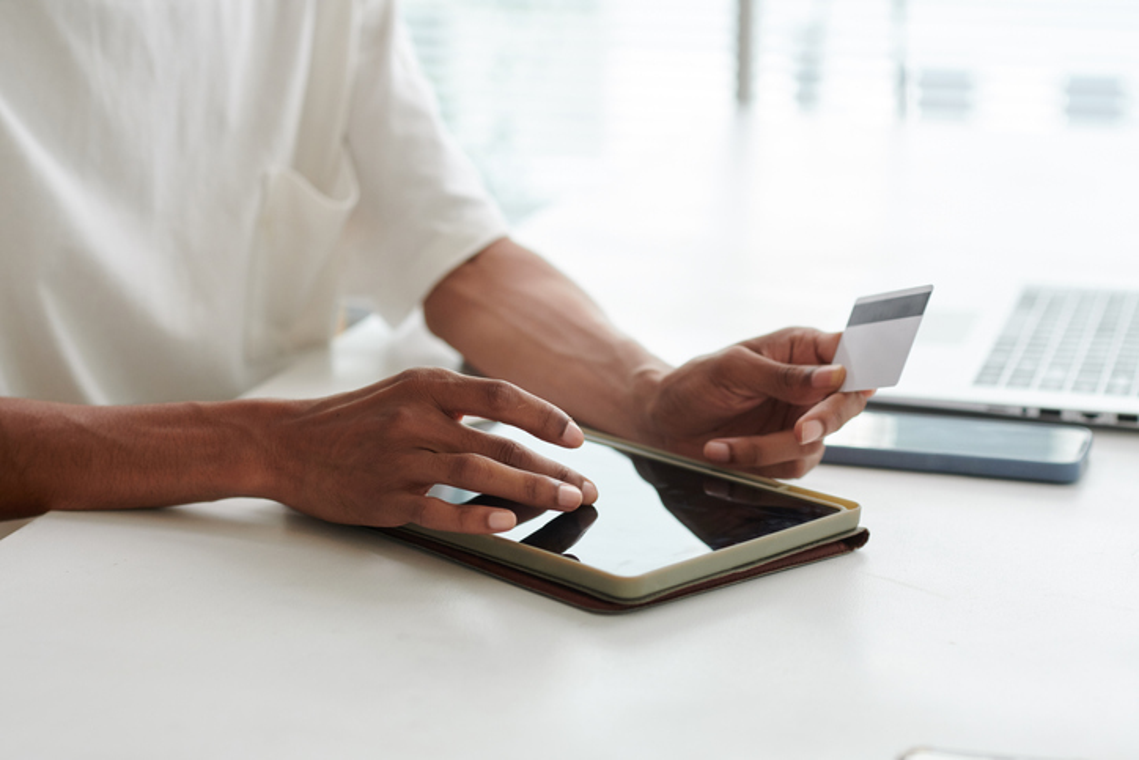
The distance of the tablet at (652, 523) from the white credit card at (880, 337) is about 18 cm.
The object referred to as the brown tablet case at (659, 598) is roughly 25 cm long.
Based on the photo, the length of the tablet is estimated at 24 cm.
Of the white credit card at (880, 337) and the brown tablet case at (659, 598), the camera is closer to the brown tablet case.
